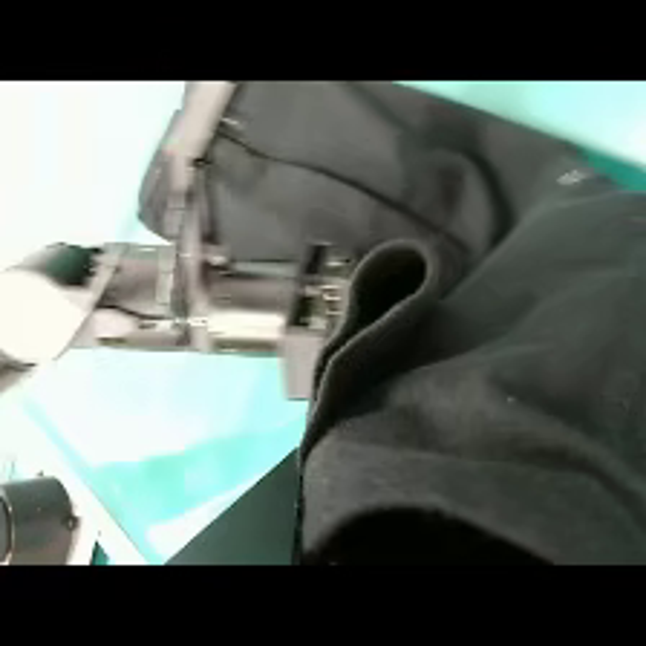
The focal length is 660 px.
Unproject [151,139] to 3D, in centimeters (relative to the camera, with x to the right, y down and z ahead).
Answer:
(-12.2, -20.8, 62.6)

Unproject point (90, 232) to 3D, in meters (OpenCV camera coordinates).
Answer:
(-0.206, -0.138, 0.717)

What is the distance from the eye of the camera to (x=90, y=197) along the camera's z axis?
0.709 meters

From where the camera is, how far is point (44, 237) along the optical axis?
78.7 centimetres

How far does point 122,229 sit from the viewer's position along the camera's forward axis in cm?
67.4

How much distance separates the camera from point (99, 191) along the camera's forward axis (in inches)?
27.39

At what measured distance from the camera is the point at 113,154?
670 mm

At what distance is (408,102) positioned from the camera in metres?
0.421

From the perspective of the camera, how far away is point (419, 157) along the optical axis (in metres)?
0.414

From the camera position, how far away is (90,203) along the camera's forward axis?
71.1 centimetres

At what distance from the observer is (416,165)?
41.4 centimetres

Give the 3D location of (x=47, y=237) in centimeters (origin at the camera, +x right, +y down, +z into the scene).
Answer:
(-27.5, -14.3, 78.3)
